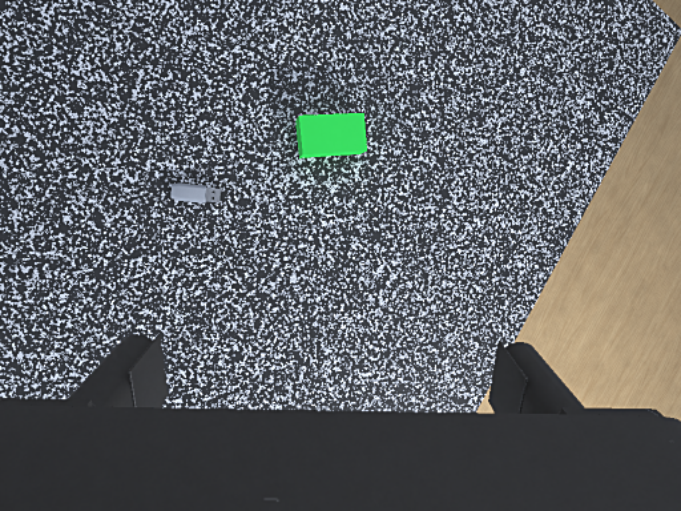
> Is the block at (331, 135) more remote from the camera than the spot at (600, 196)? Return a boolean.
false
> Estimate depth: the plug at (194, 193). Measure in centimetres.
35.6
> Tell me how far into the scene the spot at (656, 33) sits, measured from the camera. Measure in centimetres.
45.8
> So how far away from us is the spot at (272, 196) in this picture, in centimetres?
37.9
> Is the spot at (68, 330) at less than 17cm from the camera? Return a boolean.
false
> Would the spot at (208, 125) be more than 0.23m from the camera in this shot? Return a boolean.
true
